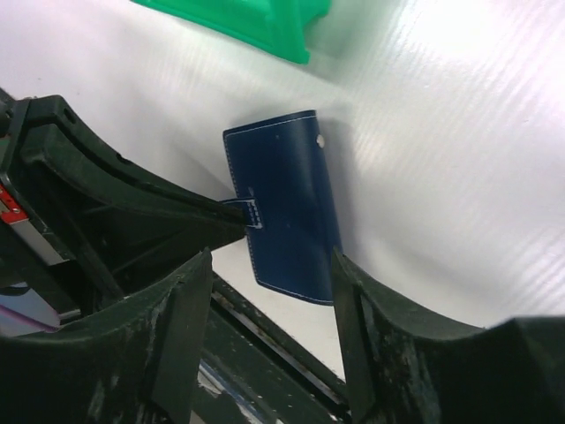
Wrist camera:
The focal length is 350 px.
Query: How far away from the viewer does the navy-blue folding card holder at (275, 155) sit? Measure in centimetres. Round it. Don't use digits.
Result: nineteen centimetres
